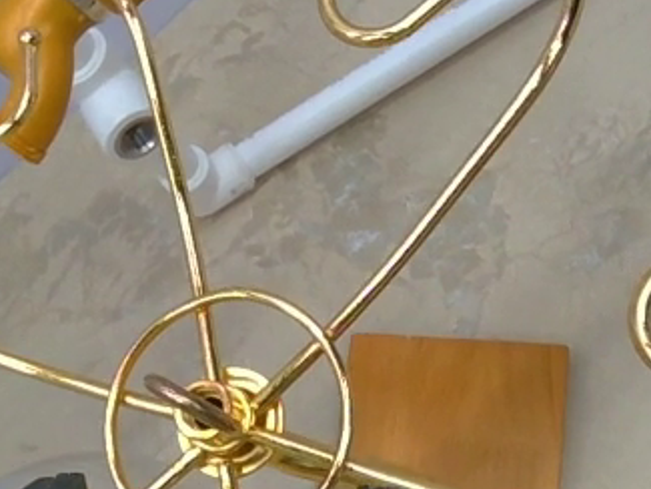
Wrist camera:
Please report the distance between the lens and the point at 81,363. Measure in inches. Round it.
about 22 in
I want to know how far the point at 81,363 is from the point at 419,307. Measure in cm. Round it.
about 23 cm
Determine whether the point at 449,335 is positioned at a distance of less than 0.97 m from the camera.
yes
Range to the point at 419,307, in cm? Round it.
about 52 cm
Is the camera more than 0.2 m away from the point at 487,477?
yes
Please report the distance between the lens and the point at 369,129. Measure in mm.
about 575 mm
